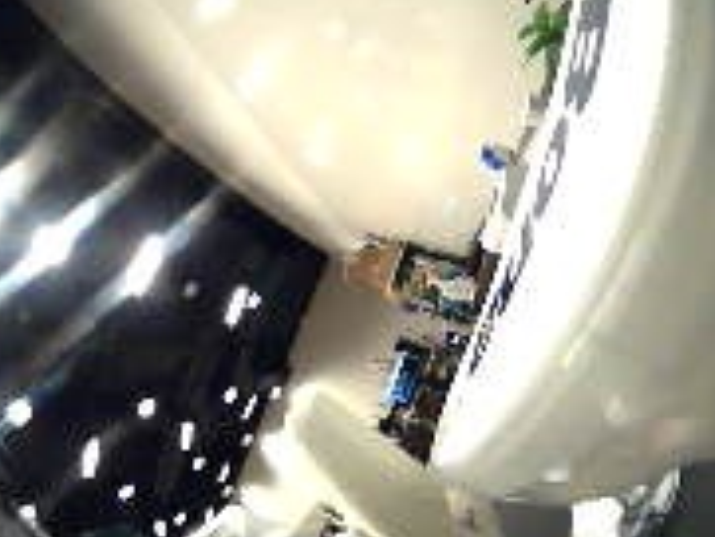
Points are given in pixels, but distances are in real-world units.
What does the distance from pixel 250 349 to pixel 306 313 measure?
4.702 feet

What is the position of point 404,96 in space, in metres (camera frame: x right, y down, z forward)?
(0.156, -0.563, 0.886)

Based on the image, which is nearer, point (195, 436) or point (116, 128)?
point (116, 128)

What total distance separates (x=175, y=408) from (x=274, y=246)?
3.169 m

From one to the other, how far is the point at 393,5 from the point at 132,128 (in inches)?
129.41

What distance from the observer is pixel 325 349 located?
615.0cm

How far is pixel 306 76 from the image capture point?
955 millimetres

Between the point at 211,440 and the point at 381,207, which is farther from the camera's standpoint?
the point at 211,440

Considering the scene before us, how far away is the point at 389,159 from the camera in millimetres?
1327

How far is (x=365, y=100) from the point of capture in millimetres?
980

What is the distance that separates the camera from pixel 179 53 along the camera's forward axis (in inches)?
53.34

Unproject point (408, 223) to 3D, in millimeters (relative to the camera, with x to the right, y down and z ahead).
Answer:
(359, -309, 2090)

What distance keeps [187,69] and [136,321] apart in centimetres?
320.3

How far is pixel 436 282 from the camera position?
166.8 centimetres

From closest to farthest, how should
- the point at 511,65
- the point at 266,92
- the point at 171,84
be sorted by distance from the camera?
the point at 511,65, the point at 266,92, the point at 171,84

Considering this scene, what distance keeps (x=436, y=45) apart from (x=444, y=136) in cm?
41.0

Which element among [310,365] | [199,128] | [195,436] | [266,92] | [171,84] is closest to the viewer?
[266,92]

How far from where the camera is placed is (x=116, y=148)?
248.0 cm

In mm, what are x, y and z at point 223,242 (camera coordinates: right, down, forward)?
(-1962, -308, 4261)

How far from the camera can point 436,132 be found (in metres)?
1.011

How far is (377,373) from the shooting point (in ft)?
18.910

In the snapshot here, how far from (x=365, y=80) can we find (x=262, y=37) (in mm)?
397

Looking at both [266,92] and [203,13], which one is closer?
[203,13]
